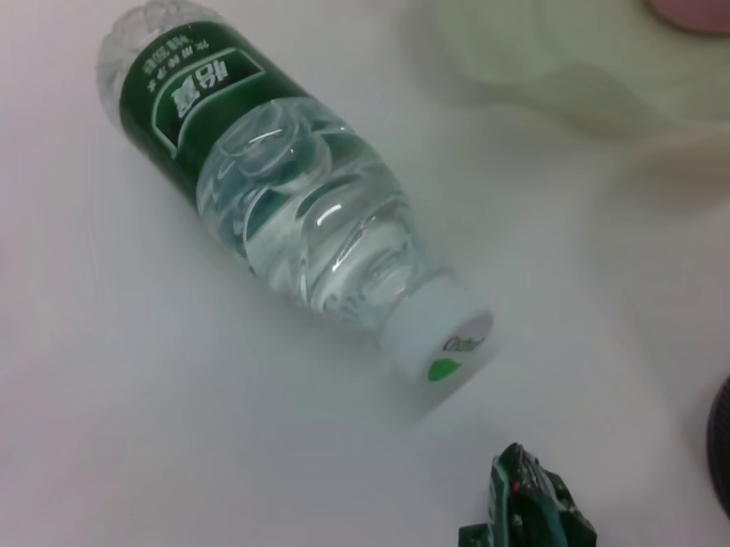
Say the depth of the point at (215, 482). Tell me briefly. About 214 mm.
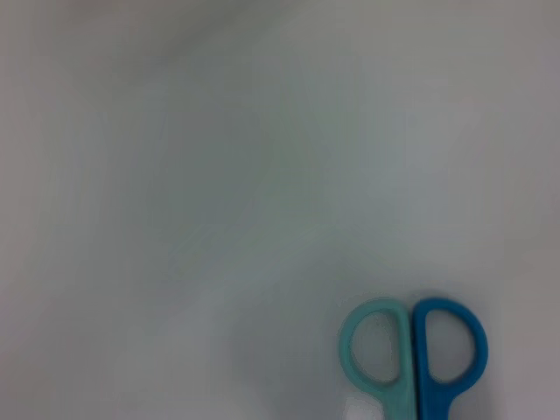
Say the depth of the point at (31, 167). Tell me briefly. About 215 mm.
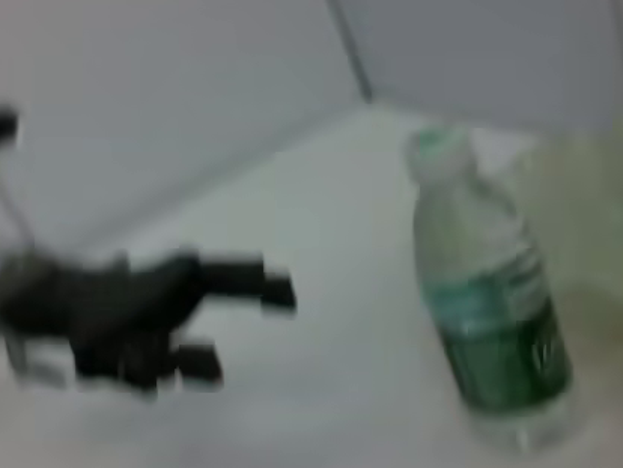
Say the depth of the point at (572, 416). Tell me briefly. About 455 mm.
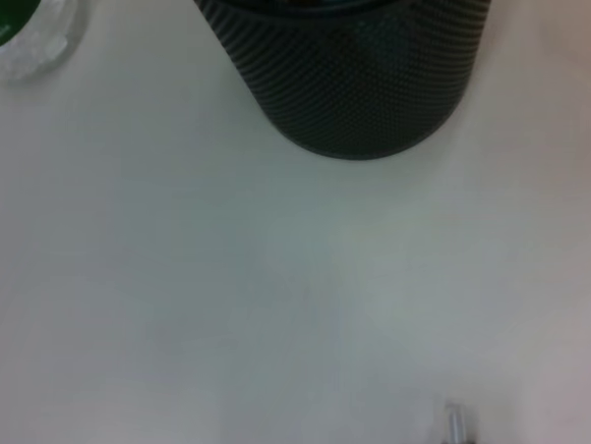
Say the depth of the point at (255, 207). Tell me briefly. About 208 mm.
